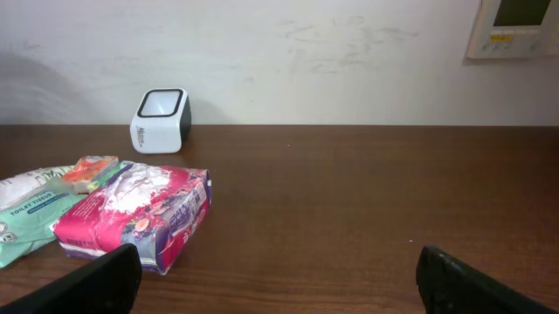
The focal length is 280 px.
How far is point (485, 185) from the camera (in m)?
0.417
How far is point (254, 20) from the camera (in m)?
0.534
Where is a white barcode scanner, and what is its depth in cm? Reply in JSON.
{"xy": [162, 121], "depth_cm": 50.2}
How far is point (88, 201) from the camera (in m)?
0.305
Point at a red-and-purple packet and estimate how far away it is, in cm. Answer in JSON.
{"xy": [144, 210], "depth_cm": 29.3}
